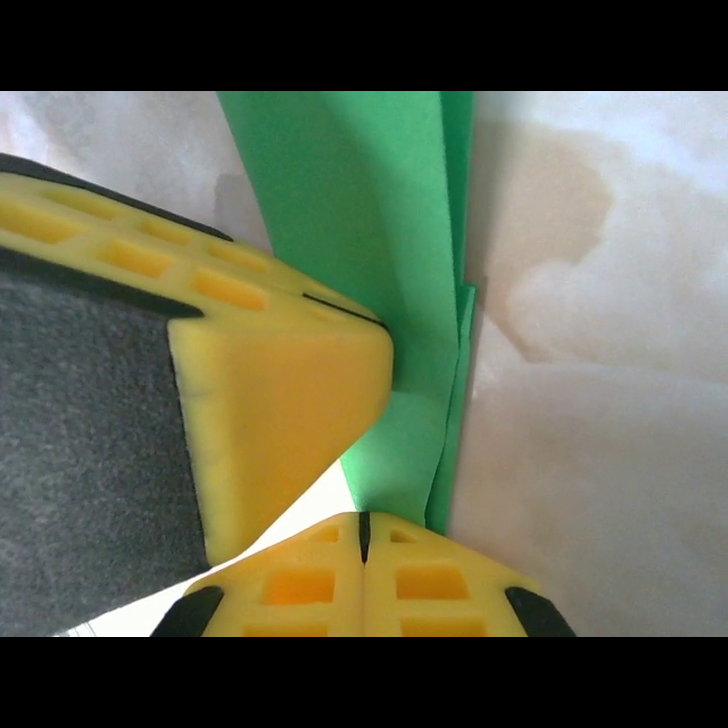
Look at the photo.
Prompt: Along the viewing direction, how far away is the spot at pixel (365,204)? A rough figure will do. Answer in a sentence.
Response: The spot at pixel (365,204) appears at a camera distance of 3 inches.

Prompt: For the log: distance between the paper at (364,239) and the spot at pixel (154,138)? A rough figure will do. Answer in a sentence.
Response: The Euclidean distance from the paper at (364,239) to the spot at pixel (154,138) measures 3 inches.

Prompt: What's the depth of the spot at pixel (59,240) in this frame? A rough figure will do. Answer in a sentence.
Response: Along the camera's viewing axis, the spot at pixel (59,240) is 2 inches out.

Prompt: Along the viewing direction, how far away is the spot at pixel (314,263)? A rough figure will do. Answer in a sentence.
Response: The distance from the camera to the spot at pixel (314,263) comes out to 3 inches.

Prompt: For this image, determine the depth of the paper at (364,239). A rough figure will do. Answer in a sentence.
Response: Measured from the camera, the paper at (364,239) is 3 inches away.

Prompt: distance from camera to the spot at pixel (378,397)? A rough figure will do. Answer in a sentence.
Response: The distance from the camera to the spot at pixel (378,397) comes out to 3 inches.

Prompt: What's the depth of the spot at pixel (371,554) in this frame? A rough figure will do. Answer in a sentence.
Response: The distance from the camera to the spot at pixel (371,554) is 3 inches.

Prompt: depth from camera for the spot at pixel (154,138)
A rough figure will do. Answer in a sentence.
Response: The camera is separated from the spot at pixel (154,138) by 4 inches.

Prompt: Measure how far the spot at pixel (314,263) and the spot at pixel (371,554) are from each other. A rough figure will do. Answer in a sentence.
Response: The spot at pixel (371,554) lies at a distance from the spot at pixel (314,263) of about 2 inches.

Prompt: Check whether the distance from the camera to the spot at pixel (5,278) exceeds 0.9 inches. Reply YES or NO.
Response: YES

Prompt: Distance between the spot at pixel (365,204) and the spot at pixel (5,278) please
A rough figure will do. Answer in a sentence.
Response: Measured in 3D, the distance from the spot at pixel (365,204) to the spot at pixel (5,278) is 2 inches.

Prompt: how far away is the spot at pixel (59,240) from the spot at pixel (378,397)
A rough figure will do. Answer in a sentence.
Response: distance from the spot at pixel (378,397) to the spot at pixel (59,240) is roughly 2 inches

